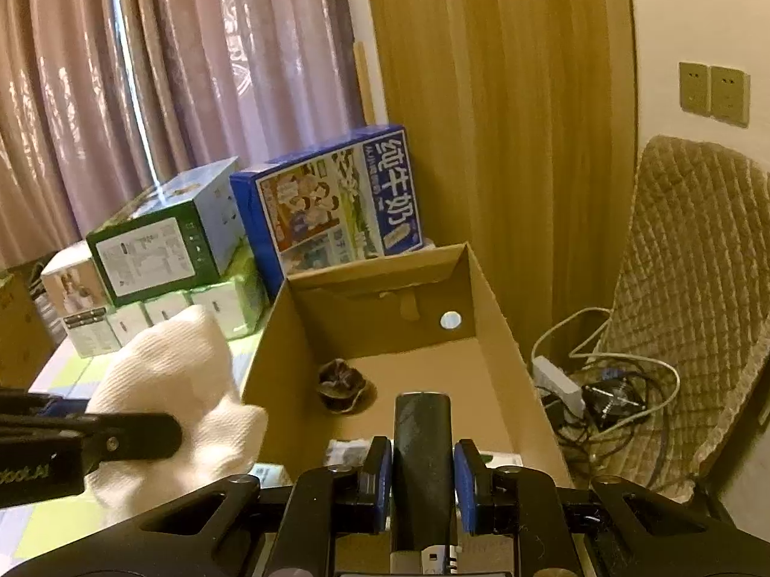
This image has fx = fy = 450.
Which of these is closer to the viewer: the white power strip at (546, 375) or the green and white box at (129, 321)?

the green and white box

